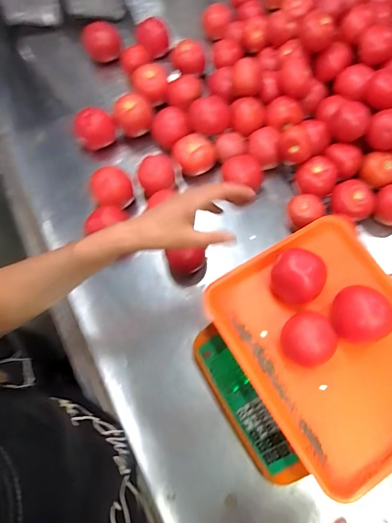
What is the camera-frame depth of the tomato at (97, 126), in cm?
65.8
